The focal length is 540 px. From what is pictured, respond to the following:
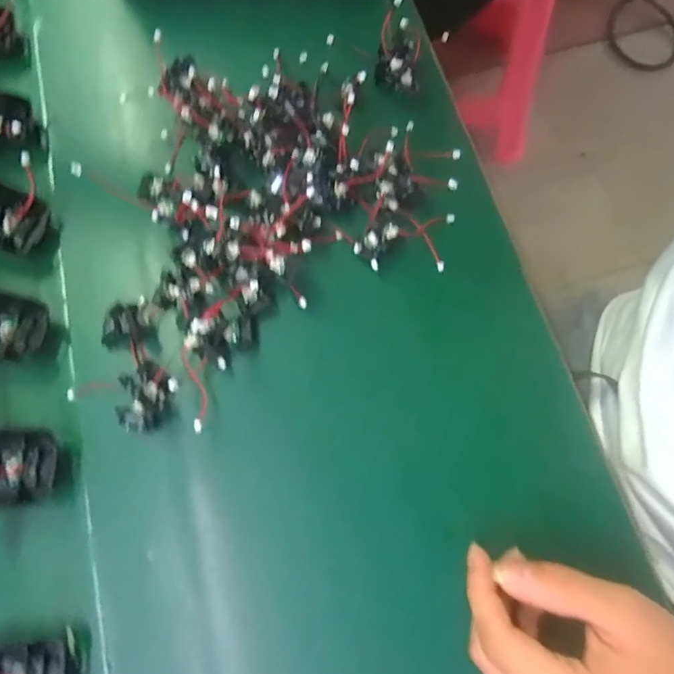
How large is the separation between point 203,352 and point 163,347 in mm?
29

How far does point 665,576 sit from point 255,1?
568 millimetres

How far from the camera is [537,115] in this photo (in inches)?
48.58

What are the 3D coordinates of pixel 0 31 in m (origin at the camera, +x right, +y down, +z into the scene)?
(-0.260, -0.240, 0.422)

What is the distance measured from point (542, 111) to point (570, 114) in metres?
0.07

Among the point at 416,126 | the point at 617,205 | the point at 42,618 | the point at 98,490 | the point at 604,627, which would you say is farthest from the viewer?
the point at 617,205

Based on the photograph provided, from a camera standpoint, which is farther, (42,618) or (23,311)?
(42,618)

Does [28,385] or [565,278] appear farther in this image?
[565,278]

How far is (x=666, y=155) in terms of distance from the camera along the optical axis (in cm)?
109.6

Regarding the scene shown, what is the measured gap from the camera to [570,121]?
1228mm

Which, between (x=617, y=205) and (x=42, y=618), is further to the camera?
(x=617, y=205)

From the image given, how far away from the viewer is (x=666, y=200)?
3.587ft

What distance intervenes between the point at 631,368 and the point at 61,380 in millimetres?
395

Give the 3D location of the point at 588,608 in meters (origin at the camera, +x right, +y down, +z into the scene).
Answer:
(0.117, 0.124, 0.250)

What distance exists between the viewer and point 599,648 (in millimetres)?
246

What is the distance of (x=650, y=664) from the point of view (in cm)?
23.9

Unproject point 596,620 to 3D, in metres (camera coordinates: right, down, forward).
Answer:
(0.120, 0.128, 0.249)

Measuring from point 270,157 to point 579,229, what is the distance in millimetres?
970

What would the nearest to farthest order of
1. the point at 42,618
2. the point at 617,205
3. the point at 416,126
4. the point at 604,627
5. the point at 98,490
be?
the point at 604,627 → the point at 98,490 → the point at 416,126 → the point at 42,618 → the point at 617,205

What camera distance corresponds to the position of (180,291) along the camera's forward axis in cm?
33.4

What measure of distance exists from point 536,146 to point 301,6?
95.4cm

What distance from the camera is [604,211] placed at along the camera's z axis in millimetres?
1129

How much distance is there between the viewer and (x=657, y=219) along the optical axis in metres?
1.10
